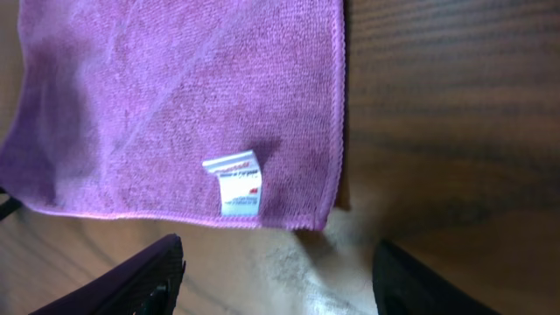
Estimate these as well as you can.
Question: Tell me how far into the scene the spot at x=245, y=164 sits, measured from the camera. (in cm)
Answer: About 12.0 centimetres.

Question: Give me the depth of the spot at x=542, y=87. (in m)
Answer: Close to 0.083 metres.

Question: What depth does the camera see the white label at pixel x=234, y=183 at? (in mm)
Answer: The depth is 130 millimetres.

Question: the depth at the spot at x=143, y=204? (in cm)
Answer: It's 15.9 centimetres away.

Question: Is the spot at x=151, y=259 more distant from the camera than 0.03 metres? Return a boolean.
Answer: True

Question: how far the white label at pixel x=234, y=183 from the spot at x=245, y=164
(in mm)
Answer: Approximately 15 millimetres.

